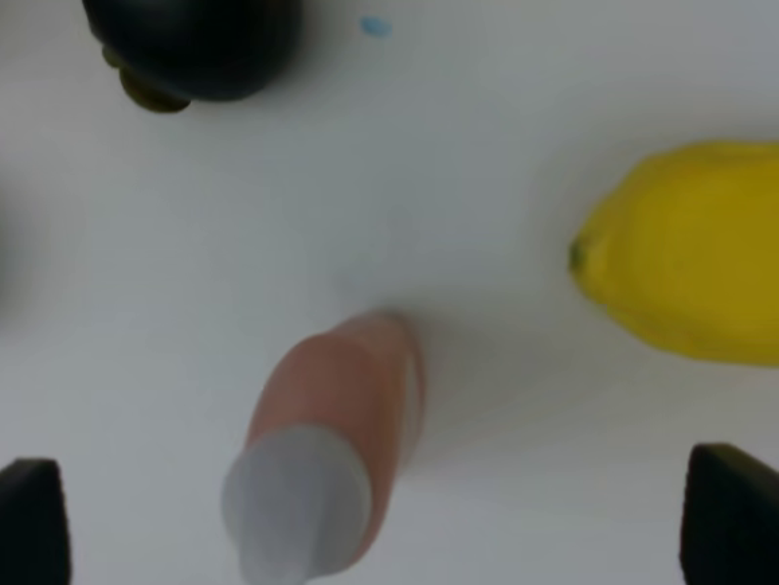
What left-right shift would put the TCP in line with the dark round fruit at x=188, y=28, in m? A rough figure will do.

Left 0.05 metres.

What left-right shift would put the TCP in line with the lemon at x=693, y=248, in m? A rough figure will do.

Right 0.08 metres.

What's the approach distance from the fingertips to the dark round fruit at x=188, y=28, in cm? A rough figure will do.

12 centimetres.

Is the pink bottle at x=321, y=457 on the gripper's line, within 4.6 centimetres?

Yes.

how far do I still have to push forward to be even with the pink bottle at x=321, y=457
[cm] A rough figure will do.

4 centimetres.

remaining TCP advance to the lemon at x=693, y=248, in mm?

94 millimetres.

